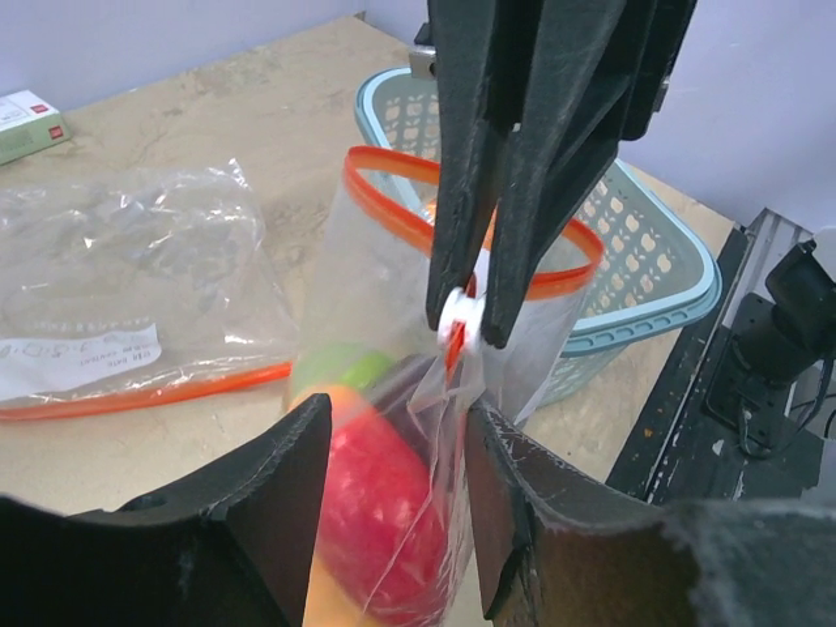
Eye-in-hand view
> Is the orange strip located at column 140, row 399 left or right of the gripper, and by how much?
Close to 20.8cm left.
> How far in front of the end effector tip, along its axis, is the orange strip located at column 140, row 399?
13.4cm.
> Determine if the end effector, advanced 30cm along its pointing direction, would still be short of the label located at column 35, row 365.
no
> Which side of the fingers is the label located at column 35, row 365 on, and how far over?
From here, 27.0cm left.
